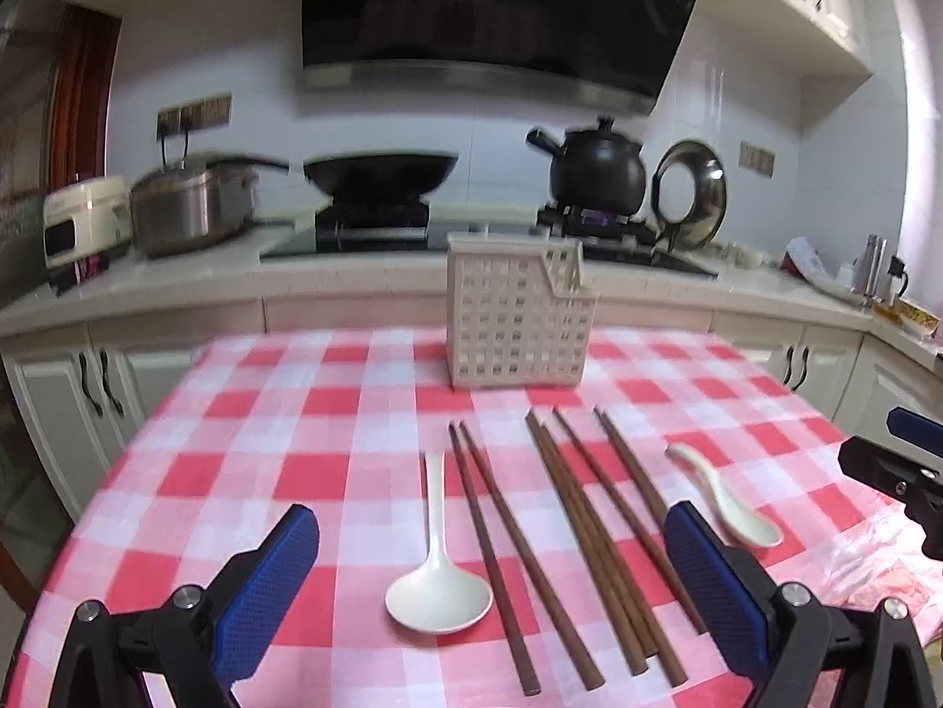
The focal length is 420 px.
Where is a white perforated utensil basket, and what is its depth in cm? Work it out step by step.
Position in the image: (518, 318)
Edge pixels: (448, 312), (594, 313)
Apparent size = sqrt((594 - 448)^2 + (313 - 312)^2) = 146 px
Physical size ≈ 14.6 cm
Depth = focal length * physical size / apparent size = 420 * 14.6 / 146 = 42.0 cm
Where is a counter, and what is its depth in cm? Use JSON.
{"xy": [156, 284], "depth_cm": 45.4}
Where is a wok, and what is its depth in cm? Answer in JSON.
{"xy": [382, 176], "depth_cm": 64.2}
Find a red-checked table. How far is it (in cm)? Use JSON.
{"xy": [332, 481], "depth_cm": 29.5}
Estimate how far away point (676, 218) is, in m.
0.947
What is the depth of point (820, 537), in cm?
25.2
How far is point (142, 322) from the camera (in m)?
0.488
